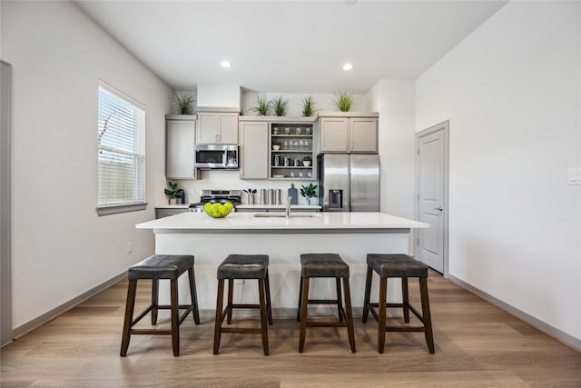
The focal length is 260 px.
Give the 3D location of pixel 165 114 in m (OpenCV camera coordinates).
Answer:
(-2.16, -1.37, 4.56)

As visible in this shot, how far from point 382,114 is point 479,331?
10.7 feet

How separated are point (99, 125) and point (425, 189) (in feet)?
14.5

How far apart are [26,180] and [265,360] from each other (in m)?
2.33

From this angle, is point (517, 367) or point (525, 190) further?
point (525, 190)

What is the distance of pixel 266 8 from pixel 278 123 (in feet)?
7.24

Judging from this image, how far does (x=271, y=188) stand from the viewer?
4.99 metres

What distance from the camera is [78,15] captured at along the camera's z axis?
2643 millimetres

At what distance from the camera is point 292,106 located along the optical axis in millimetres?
5004

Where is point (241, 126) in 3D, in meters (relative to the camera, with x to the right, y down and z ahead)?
(-0.86, -1.19, 4.65)

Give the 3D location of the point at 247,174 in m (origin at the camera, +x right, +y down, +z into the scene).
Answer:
(-0.77, -0.36, 4.72)

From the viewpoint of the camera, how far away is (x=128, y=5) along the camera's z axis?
2572 millimetres

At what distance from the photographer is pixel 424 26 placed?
2.88 meters

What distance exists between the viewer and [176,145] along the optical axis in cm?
462

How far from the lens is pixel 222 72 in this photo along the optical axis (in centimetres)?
405

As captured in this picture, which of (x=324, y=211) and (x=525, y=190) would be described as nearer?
(x=525, y=190)

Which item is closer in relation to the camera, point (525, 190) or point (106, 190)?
point (525, 190)

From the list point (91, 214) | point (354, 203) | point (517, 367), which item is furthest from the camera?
point (354, 203)

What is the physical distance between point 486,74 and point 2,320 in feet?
15.9

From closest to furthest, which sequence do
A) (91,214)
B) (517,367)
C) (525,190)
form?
(517,367), (525,190), (91,214)

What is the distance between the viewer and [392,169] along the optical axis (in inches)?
171

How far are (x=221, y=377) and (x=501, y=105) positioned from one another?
3387mm

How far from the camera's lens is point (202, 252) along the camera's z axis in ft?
7.70
